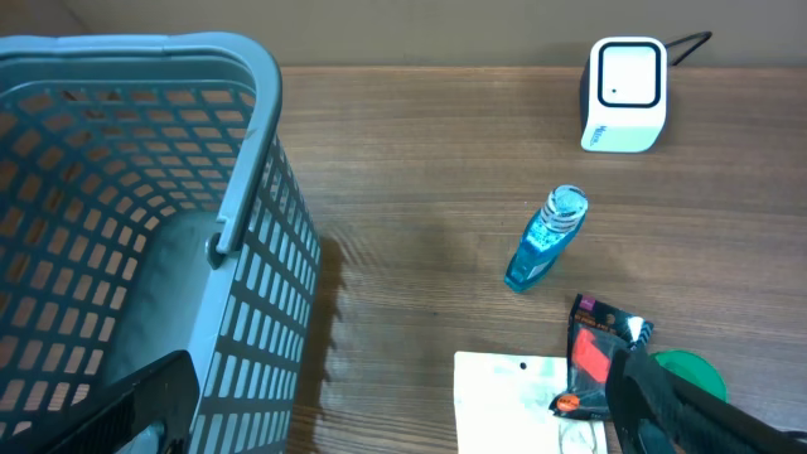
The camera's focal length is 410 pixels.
range to the packet at pixel column 607, row 329:
44 cm
the packet at pixel column 607, row 329 left/right of gripper:
right
